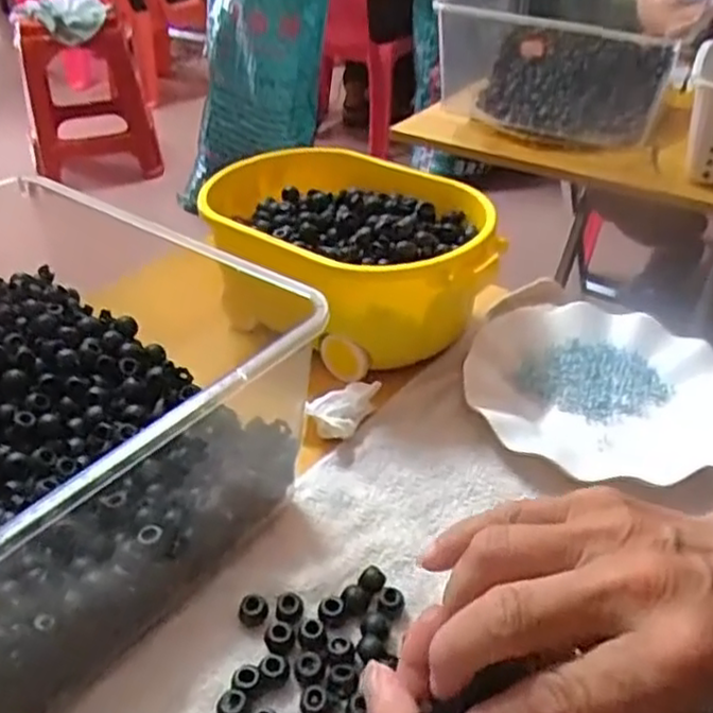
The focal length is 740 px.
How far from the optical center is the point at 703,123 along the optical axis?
0.793 m

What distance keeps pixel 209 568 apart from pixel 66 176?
6.583ft

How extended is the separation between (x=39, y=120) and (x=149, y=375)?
1.882 m

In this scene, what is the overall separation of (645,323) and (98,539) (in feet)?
1.373

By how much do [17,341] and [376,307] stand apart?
0.769 feet

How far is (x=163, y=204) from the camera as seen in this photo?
213.0 centimetres

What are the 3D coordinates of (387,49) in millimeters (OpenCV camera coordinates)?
(90, -880, 2101)

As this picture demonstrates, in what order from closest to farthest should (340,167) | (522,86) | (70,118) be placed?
(340,167) < (522,86) < (70,118)

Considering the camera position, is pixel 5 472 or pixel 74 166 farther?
pixel 74 166

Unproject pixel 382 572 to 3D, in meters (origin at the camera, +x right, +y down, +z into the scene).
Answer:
(0.015, 0.121, 0.414)

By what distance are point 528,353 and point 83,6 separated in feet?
6.142

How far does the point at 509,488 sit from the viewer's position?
46.6cm

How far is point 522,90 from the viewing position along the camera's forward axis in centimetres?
100.7

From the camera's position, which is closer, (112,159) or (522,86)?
(522,86)

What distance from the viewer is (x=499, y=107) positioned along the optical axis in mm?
1048

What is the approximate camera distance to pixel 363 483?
1.528ft

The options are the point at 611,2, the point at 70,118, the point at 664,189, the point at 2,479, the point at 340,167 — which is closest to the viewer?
the point at 2,479

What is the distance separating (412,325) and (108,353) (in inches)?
7.99

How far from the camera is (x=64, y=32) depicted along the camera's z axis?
1.838 meters

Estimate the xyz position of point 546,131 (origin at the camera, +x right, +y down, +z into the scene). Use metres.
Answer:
(0.257, -0.305, 0.993)

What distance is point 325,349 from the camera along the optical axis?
1.791 ft

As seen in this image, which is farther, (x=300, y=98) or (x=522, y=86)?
(x=300, y=98)

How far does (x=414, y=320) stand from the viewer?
50.7 centimetres
